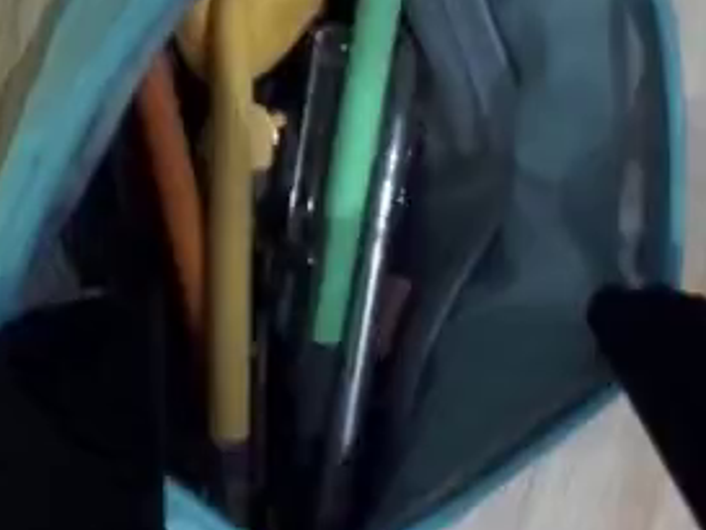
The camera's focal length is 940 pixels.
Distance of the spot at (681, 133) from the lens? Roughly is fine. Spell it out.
Eight inches.
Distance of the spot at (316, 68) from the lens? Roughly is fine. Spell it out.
Nine inches.
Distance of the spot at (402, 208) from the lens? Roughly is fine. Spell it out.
Ten inches.
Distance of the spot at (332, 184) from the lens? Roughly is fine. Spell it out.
Nine inches.
